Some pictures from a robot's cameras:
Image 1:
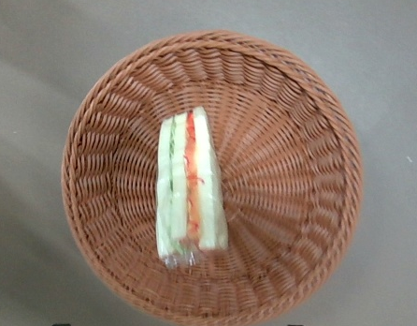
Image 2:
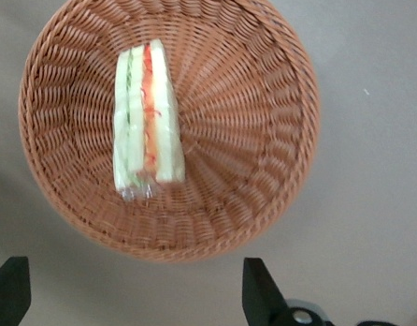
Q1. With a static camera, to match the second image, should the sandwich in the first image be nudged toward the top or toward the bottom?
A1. toward the top

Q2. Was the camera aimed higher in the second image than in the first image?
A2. no

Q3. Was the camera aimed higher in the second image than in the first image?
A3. no

